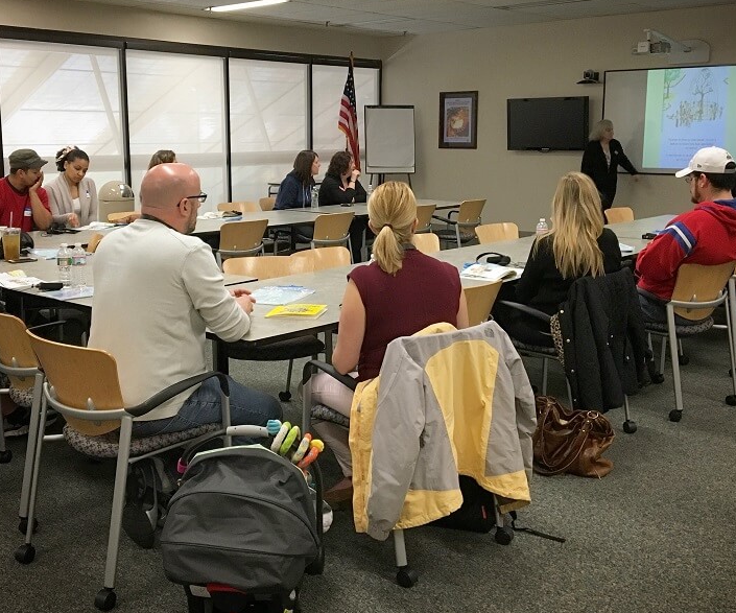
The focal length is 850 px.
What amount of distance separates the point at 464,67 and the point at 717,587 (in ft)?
30.5

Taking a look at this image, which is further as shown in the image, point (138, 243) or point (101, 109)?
point (101, 109)

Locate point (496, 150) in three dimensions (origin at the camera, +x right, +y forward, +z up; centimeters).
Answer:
(164, 1086, 199)

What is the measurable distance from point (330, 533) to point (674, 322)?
7.38ft

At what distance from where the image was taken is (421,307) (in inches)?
110

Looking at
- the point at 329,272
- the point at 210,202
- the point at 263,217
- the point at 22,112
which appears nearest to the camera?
the point at 329,272

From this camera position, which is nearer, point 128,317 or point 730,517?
point 128,317

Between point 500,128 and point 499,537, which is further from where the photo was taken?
point 500,128

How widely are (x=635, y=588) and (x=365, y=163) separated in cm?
938

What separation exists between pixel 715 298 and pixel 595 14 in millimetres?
6174

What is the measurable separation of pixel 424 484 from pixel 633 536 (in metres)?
0.92

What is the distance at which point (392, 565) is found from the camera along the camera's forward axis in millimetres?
2730

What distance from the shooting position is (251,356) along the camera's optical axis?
338cm

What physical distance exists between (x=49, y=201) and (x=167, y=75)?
417cm

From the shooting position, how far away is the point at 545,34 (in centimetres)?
1014

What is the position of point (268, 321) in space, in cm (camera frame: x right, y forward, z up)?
(-35, 303, -5)

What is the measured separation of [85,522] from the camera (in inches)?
120

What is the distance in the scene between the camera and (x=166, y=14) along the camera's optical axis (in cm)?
931

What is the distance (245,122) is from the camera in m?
10.4

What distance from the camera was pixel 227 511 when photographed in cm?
216

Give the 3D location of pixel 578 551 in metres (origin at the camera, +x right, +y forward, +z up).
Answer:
(0.70, 2.83, -0.82)

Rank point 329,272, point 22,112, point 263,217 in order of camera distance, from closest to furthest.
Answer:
point 329,272 < point 263,217 < point 22,112

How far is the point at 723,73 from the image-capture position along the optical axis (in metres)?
8.85
